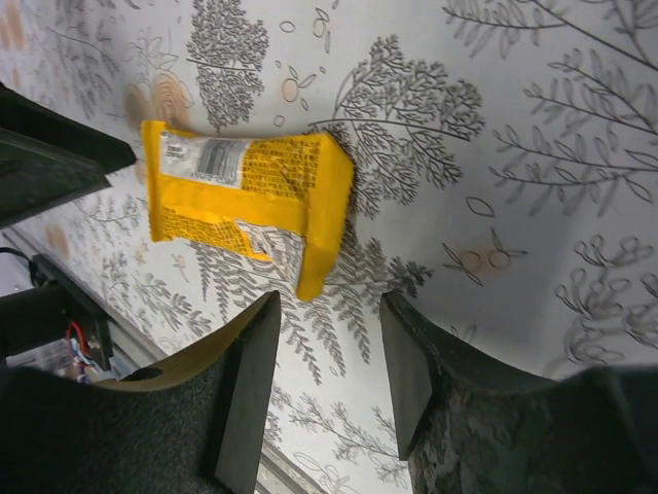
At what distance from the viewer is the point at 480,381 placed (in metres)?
0.068

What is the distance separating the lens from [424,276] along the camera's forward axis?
140 mm

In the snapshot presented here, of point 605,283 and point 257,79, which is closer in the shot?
point 605,283

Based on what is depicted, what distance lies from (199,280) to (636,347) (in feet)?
0.702

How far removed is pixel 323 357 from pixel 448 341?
10.1 cm

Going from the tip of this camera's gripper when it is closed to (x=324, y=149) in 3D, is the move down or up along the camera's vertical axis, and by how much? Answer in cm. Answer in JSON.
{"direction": "up", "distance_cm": 5.5}

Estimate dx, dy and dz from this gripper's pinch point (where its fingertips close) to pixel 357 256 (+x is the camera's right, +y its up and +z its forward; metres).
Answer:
(0.010, 0.017, 0.008)

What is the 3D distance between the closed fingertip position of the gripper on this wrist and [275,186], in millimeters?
48

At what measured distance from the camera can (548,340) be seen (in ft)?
0.384

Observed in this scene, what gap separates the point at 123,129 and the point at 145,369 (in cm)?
23.6

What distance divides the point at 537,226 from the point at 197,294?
0.202m

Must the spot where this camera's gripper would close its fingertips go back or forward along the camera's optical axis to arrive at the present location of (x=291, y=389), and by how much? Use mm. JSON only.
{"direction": "forward", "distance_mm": 61}

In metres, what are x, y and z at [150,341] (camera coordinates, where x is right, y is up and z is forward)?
(-0.148, -0.073, 0.326)

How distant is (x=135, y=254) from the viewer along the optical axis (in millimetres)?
303

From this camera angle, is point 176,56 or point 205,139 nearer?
point 205,139

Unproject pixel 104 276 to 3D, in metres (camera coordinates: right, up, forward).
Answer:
(-0.207, -0.022, 0.361)

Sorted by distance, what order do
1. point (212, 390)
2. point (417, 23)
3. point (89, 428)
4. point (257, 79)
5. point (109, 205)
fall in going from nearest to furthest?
point (89, 428)
point (212, 390)
point (417, 23)
point (257, 79)
point (109, 205)

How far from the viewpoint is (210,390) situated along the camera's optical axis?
0.223 ft

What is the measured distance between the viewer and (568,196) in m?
0.105

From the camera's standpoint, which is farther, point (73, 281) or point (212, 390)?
point (73, 281)

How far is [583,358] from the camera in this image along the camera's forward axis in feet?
0.367

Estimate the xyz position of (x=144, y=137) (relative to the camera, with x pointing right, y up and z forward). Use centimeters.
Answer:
(-9.9, 6.0, 21.0)

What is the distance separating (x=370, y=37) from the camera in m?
0.130

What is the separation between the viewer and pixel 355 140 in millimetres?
145

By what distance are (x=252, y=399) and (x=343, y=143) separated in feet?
0.308

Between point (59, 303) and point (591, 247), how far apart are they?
47.9cm

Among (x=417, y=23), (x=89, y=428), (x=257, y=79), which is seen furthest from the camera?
(x=257, y=79)
